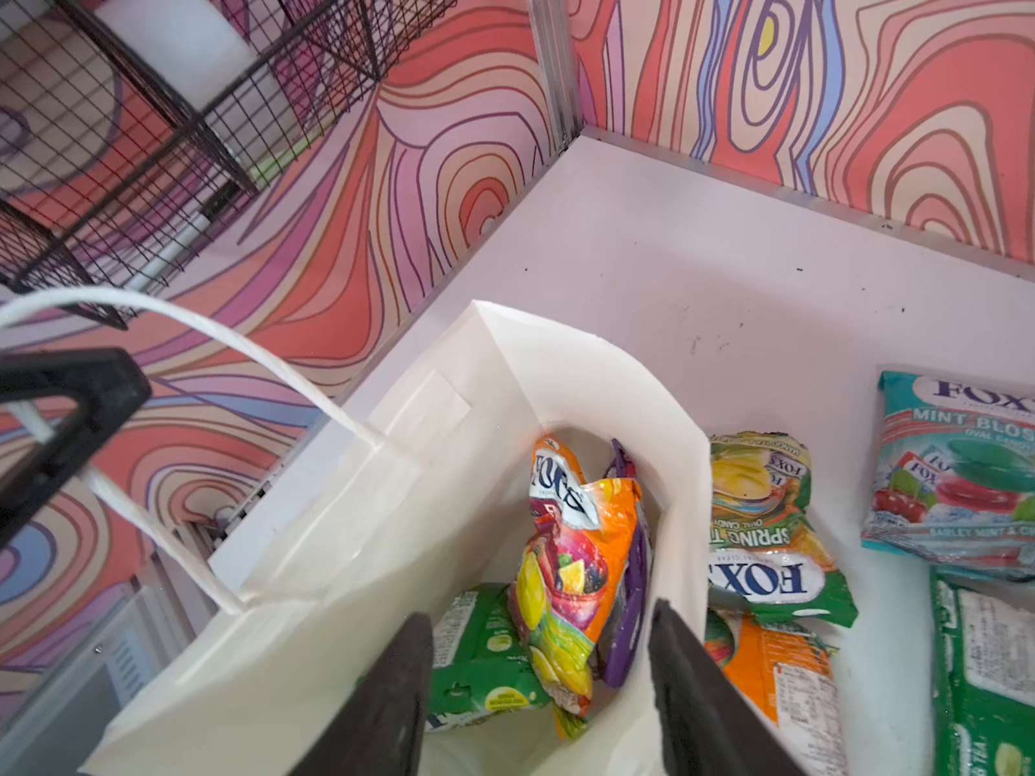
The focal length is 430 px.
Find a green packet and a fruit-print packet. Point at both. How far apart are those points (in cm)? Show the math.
Green packet: at (483, 683), depth ≈ 27.1 cm
Fruit-print packet: at (983, 473), depth ≈ 31.5 cm
Offset in the image plane ≈ 37.6 cm
Depth offset = 31.5 - 27.1 = 4.4 cm
Distance = √(offset in the image plane² + depth offset²) = √(37.6² + 4.4²) = 37.9 cm
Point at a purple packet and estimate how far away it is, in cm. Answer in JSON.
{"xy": [617, 645], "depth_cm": 23.7}
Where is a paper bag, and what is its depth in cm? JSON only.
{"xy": [418, 524], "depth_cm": 24.4}
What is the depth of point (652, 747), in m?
0.157
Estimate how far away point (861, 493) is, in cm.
35.9
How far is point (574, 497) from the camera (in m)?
0.235
